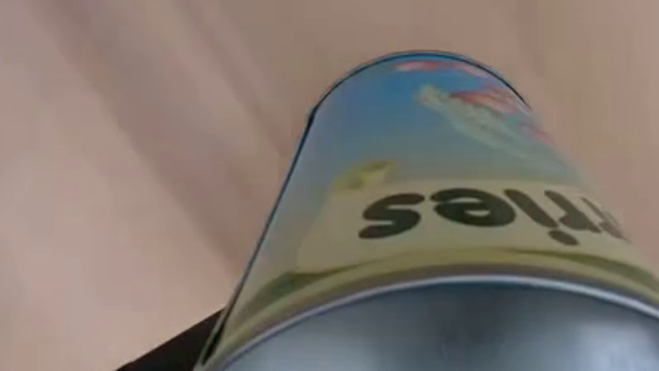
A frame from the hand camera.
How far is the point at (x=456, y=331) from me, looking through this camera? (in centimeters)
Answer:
roughly 7.7 cm
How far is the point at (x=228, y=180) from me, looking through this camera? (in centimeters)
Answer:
roughly 23.8 cm
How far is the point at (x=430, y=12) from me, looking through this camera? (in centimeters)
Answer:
roughly 19.0 cm
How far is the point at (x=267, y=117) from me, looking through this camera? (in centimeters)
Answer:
roughly 23.2 cm
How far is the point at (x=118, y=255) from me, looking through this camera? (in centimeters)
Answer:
roughly 24.6 cm
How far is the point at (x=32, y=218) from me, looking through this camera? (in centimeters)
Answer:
roughly 24.5 cm
